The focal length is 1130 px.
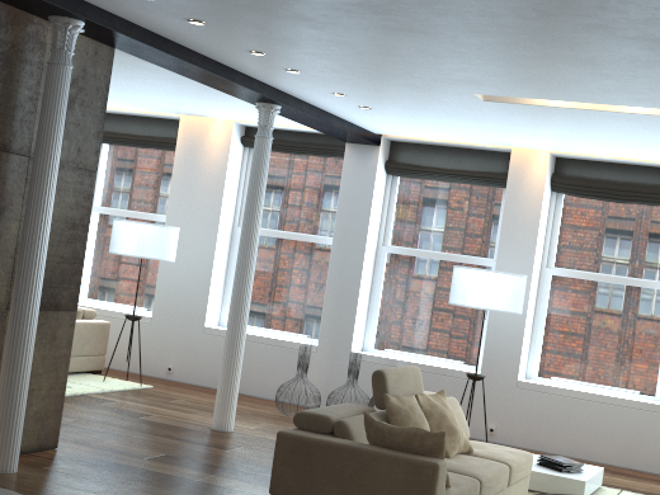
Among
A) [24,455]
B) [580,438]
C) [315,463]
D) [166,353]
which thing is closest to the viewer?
[315,463]

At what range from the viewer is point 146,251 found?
11707 millimetres

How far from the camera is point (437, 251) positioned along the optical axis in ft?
39.7

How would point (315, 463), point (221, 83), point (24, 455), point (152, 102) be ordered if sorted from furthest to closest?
point (152, 102) > point (221, 83) > point (24, 455) > point (315, 463)

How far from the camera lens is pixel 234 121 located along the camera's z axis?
1273cm

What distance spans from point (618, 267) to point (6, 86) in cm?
660

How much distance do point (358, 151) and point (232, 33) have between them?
480 cm

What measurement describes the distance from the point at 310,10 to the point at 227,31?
44.3 inches

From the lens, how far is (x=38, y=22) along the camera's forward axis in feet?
24.2

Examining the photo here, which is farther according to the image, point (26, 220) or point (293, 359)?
point (293, 359)

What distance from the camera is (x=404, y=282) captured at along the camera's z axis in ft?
40.0

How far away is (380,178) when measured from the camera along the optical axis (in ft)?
39.8

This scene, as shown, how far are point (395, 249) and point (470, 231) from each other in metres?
0.85

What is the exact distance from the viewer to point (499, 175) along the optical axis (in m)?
11.7

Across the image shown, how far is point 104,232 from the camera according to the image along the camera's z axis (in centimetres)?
1369

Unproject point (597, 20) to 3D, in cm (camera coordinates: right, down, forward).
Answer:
(135, -114, 563)

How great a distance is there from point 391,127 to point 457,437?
4226mm

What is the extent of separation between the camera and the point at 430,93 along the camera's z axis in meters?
8.67

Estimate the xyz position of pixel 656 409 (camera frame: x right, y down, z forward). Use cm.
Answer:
(316, 156, 1075)

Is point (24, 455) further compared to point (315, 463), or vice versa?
point (24, 455)

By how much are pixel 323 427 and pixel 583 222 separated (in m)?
5.68

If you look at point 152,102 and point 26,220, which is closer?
point 26,220

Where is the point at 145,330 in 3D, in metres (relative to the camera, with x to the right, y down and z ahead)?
(-2.11, 0.95, 13.01)
